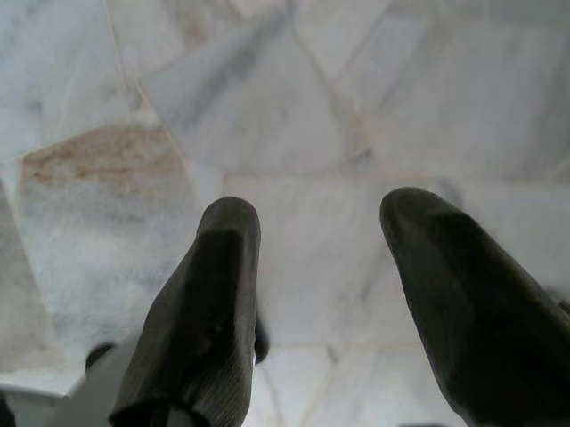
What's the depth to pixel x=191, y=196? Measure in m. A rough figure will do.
Approximately 0.66 m.
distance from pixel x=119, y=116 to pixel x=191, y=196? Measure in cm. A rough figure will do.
Around 20 cm, point to point.
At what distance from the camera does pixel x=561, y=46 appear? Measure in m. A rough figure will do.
Close to 0.87 m.
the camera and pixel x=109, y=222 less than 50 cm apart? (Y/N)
N
